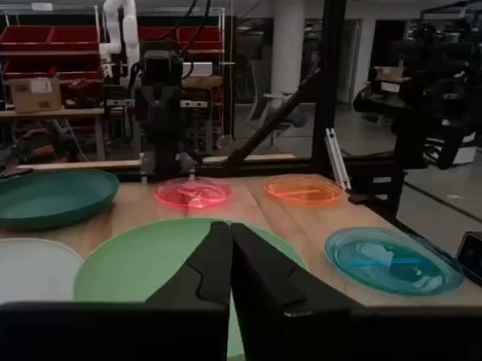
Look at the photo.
- the light green plate at (131, 266) alignment move from the gripper axis: left by 10.2 cm and down by 17.9 cm
- camera-to-light green plate at (131, 266) distance: 40.8 cm
